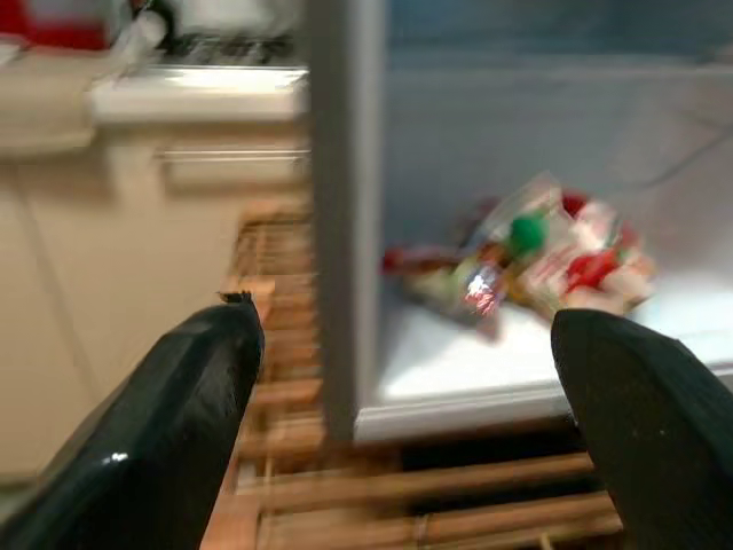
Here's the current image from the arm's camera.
Tell me which of point (171,368) and the carton @ (574,258) sits nearer to the lens.
point (171,368)
Report the depth value at point (518,215). Report lengths in inches.
13.3
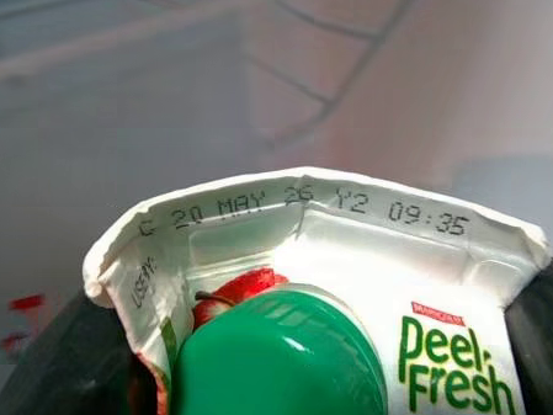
Report the depth value at the white Peel Fresh juice carton @ (361,310). Report lengths in inches.
3.0
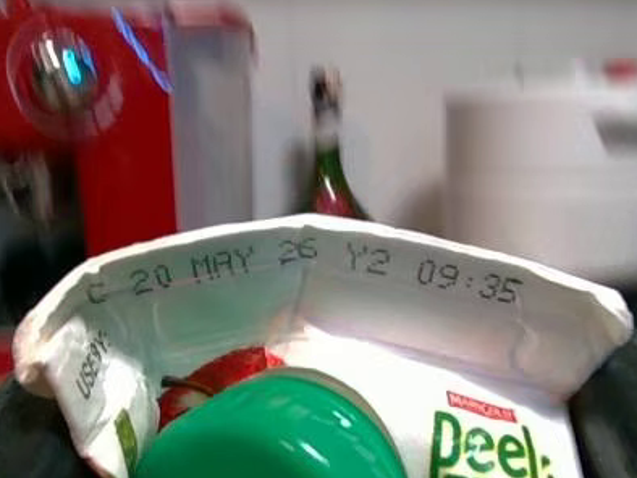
Report the depth value at the crinkled juice carton @ (426,386). Report lengths in inches.
3.0
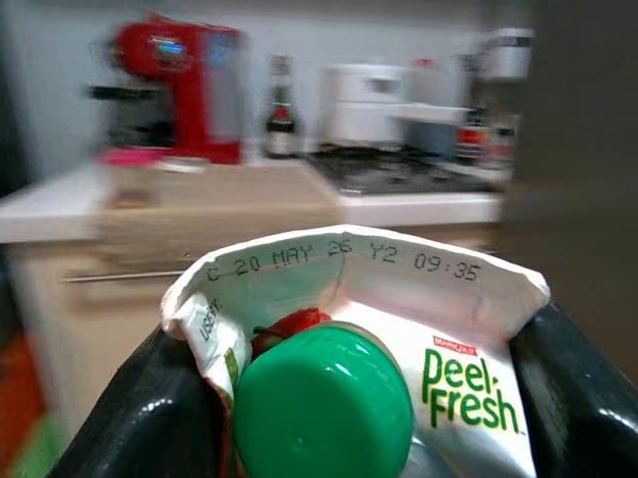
Report the depth value at the Peel Fresh juice carton @ (401,332). Report lengths in inches.
3.0
